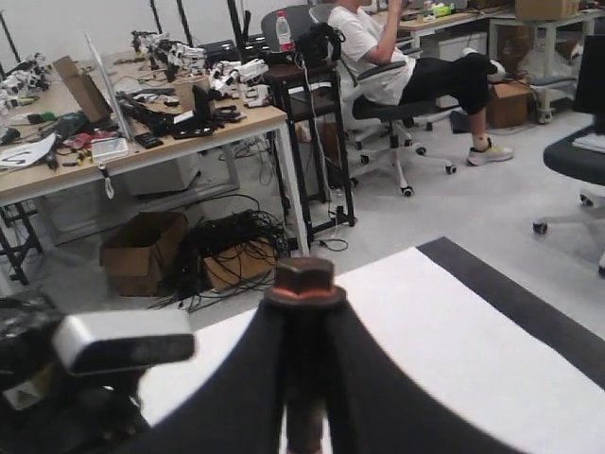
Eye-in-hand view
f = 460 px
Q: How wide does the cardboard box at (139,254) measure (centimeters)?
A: 31.7 centimeters.
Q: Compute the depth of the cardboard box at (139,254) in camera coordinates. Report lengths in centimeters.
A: 205.9 centimeters.
